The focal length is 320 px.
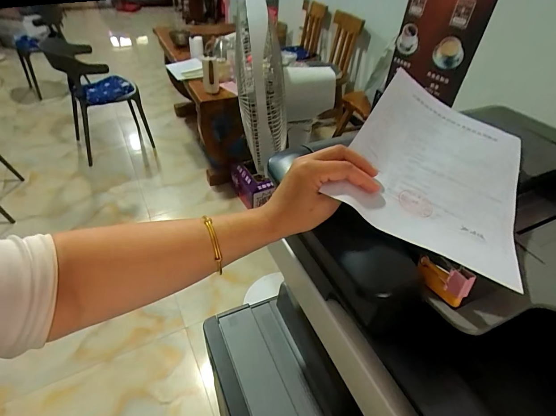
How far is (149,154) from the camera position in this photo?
263.4 centimetres

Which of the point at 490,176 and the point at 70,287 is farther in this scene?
the point at 490,176

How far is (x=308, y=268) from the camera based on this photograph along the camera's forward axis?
18.25 inches

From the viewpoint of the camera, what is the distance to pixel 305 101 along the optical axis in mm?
923

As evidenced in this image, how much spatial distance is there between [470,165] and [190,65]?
6.670 feet

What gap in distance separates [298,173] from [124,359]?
1.40 meters

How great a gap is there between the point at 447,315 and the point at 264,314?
472 mm

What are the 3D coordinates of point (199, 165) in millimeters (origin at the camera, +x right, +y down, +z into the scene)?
(-611, -332, 2500)

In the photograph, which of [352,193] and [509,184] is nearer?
[352,193]

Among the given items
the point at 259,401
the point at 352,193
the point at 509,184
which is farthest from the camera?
the point at 259,401

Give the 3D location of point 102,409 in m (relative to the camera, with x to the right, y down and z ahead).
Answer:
(-0.674, 0.771, 1.230)

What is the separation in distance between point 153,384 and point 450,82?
1.52 metres

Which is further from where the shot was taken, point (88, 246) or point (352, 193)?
point (352, 193)

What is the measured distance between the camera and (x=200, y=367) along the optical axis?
1298 mm

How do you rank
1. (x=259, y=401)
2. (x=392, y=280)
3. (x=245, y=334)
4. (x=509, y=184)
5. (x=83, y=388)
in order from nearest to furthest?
(x=392, y=280), (x=509, y=184), (x=259, y=401), (x=245, y=334), (x=83, y=388)

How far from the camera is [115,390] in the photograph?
1272mm

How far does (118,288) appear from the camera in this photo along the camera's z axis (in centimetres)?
28.5

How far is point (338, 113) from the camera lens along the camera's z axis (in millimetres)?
2690

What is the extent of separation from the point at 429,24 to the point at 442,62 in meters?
0.12

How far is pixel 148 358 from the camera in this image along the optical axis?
1.35 m

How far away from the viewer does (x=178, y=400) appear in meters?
1.25

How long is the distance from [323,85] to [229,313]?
64.9 cm

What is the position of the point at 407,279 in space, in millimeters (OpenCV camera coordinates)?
(123, 68, 304)
